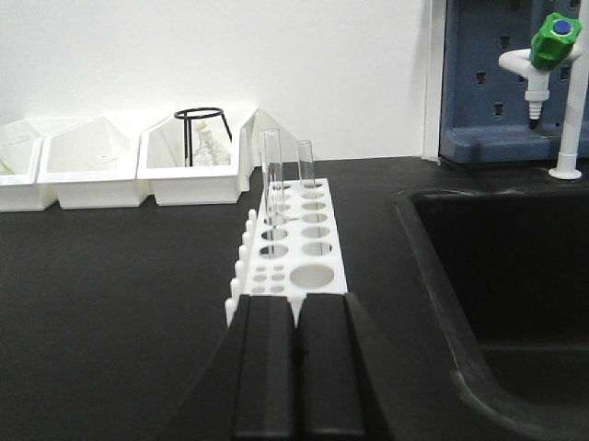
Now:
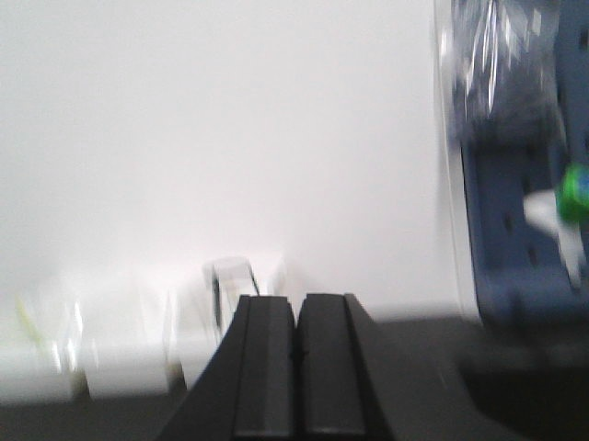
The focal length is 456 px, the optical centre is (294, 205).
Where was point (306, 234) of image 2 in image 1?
[280, 82]
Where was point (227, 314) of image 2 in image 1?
[201, 158]
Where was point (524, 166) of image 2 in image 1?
[506, 18]
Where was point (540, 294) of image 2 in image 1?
[499, 147]
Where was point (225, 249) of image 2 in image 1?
[195, 94]
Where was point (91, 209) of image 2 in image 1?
[50, 42]
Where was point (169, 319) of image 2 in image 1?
[141, 155]
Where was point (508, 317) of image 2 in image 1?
[466, 167]
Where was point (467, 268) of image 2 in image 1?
[434, 123]
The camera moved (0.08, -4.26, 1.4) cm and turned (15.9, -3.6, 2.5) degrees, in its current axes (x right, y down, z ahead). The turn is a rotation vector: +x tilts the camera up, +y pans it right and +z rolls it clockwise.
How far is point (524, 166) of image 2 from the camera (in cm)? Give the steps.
Match in image 1: (506, 18)
Lens distortion: small
Without the rotation = (506, 18) rotated by (-15.9, 3.6, -2.5) degrees = (519, 142)
Shift in y = 142 - 166 = -24 px
Pixels from centre = 142 - 205 = -63 px
Depth = (focal length * move down - pixels from centre * move ahead) / shift = (456 * (-4.26) - (-63) * 1.4) / (-24) = (-1942.56 - (-88.2)) / (-24) = -1854.36 / (-24) = 77.3 cm
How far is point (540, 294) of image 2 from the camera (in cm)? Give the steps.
Match in image 1: (499, 147)
Lens distortion: small
Without the rotation = (499, 147) rotated by (-15.9, 3.6, -2.5) degrees = (535, 265)
Shift in y = 265 - 294 = -29 px
Pixels from centre = 265 - 205 = 60 px
Depth = (focal length * move down - pixels from centre * move ahead) / shift = (456 * (-4.26) - 60 * 1.4) / (-29) = (-1942.56 - 84) / (-29) = -2026.56 / (-29) = 69.9 cm
